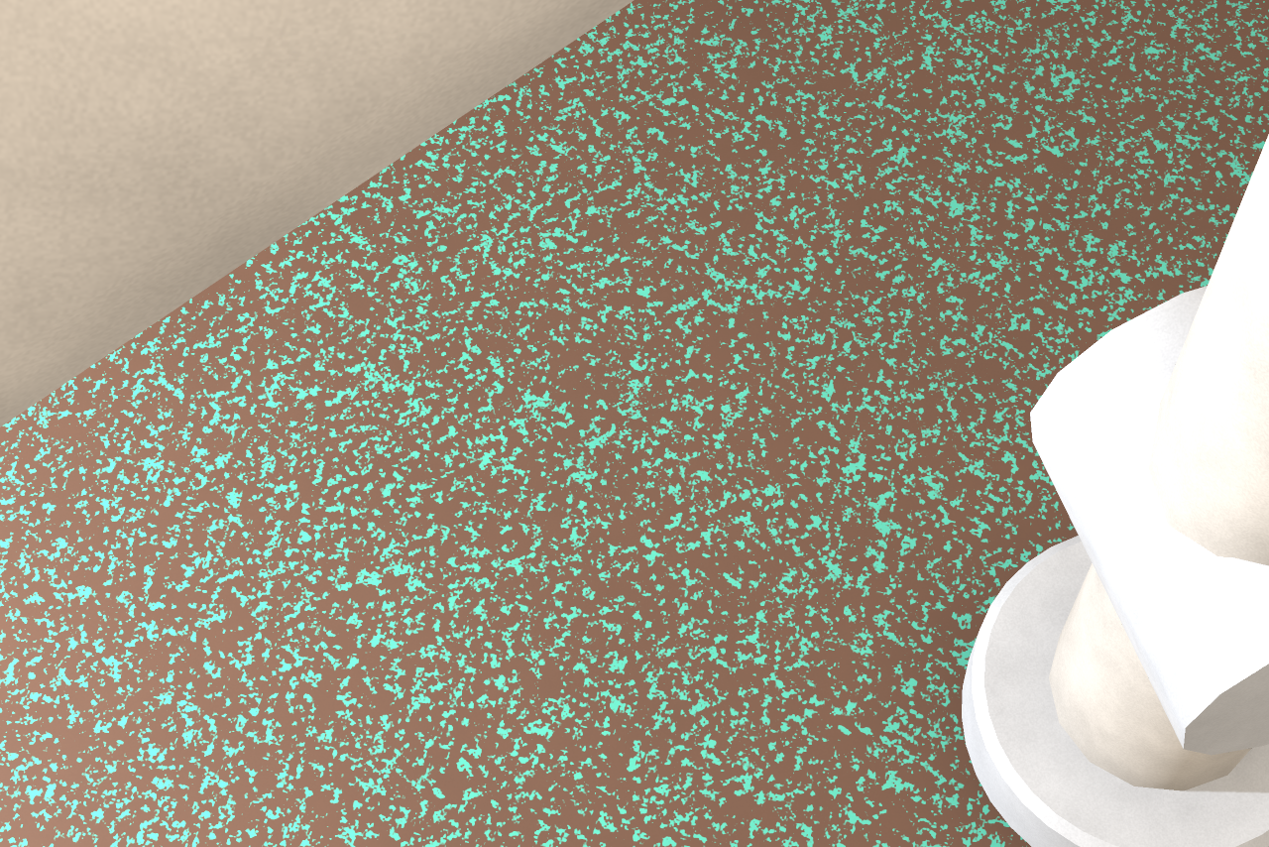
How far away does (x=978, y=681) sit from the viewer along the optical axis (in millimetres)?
775

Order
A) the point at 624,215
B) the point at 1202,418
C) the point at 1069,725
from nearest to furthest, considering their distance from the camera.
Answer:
1. the point at 1202,418
2. the point at 1069,725
3. the point at 624,215

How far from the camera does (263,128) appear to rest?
23.1 cm

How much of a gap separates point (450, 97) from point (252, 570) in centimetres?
60.9

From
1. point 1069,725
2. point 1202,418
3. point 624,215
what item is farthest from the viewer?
point 624,215

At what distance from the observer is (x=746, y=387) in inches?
34.28

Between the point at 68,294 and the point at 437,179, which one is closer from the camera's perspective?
the point at 68,294

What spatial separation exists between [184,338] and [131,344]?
0.02 m

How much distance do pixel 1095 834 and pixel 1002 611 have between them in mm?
87

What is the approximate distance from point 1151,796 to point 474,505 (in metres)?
0.28

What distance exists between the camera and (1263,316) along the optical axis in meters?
0.51

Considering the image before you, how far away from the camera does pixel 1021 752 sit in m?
0.76

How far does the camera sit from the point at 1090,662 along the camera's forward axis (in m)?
0.71

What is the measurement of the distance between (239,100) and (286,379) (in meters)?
0.65

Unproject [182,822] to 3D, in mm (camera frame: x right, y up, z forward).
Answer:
(-164, -145, 784)

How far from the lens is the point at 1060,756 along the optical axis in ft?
2.49

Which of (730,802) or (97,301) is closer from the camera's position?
(97,301)

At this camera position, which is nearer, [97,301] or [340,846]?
[97,301]

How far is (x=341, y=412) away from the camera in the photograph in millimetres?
865

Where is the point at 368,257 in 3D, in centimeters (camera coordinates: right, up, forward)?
(-11.1, 6.9, 90.0)

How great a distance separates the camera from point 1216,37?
956mm

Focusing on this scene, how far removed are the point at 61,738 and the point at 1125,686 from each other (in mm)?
386

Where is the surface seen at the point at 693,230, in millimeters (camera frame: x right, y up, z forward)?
(25, 81, 907)
